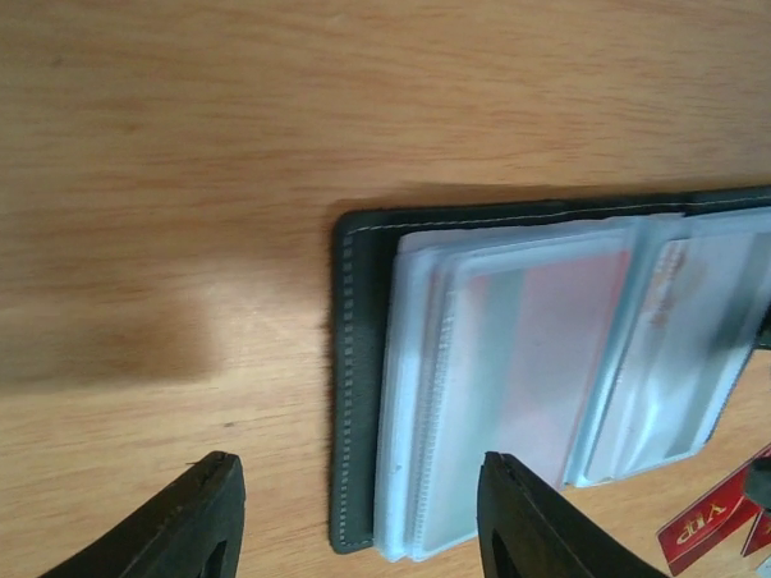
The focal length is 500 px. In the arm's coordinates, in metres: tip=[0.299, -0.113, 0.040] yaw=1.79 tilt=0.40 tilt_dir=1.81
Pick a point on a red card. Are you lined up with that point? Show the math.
Red card: pixel (724, 508)
Where the gripper would land: (311, 388)
Offset right in the picture ≈ 0.202 m
Offset up in the picture ≈ -0.119 m
Picture right, in the arm's axes = (cos(yaw), sin(yaw)) = (cos(1.79), sin(1.79)) = (-0.217, 0.976)
Picture up, in the arm's axes = (-sin(yaw), cos(yaw)) = (-0.976, -0.217)
Move = offset right × picture right + offset up × picture up = 0.202 × (-0.217, 0.976) + (-0.119) × (-0.976, -0.217) = (0.072, 0.223) m
New position = tip + move = (0.299, -0.113) + (0.072, 0.223) = (0.371, 0.110) m
Distance to move = √(0.072² + 0.223²) = 0.234 m
Lined up (within 0.02 m)? 0.234 ≥ 0.02, so no
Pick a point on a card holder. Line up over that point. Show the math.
Card holder: pixel (366, 235)
Where the gripper would land: (311, 388)
Offset right in the picture ≈ 0.012 m
Offset up in the picture ≈ 0.039 m
Picture right, in the arm's axes = (cos(yaw), sin(yaw)) = (cos(1.79), sin(1.79)) = (-0.217, 0.976)
Picture up, in the arm's axes = (-sin(yaw), cos(yaw)) = (-0.976, -0.217)
Move = offset right × picture right + offset up × picture up = 0.012 × (-0.217, 0.976) + 0.039 × (-0.976, -0.217) = (-0.041, 0.003) m
New position = tip + move = (0.299, -0.113) + (-0.041, 0.003) = (0.258, -0.110) m
Distance to move = √((-0.041)² + 0.003²) = 0.041 m
Lined up to begin with (within 0.02 m)? 0.041 ≥ 0.02, so no
